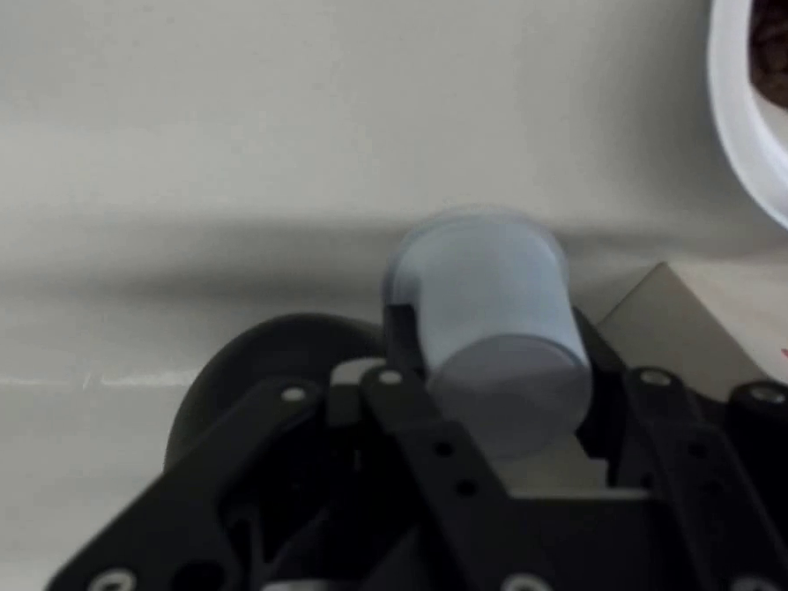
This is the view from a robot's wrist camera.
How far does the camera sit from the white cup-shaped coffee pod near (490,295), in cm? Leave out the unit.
14.8
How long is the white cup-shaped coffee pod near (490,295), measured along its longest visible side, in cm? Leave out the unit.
6.6
